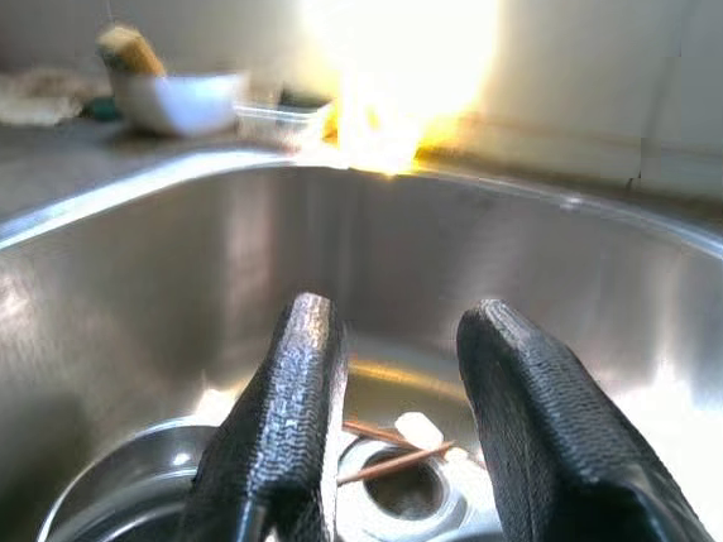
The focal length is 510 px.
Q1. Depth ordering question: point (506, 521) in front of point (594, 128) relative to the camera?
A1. Yes

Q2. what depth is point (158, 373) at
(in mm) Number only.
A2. 406

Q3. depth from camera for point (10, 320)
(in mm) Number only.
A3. 287

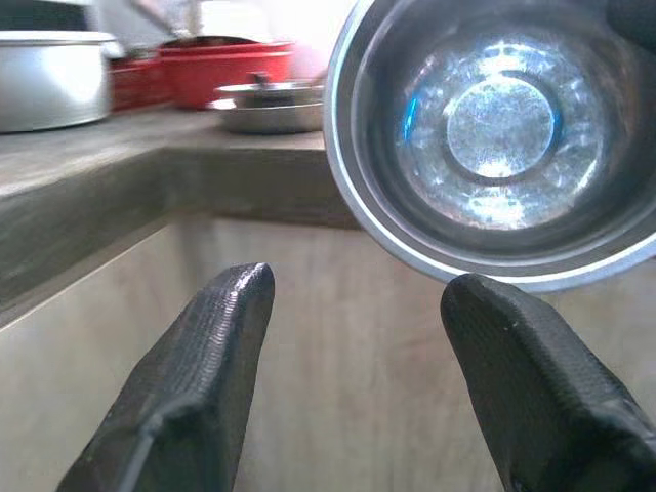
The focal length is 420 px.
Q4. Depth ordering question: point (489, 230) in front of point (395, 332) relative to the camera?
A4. Yes

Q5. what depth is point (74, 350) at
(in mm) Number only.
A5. 373

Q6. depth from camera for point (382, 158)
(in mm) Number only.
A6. 217

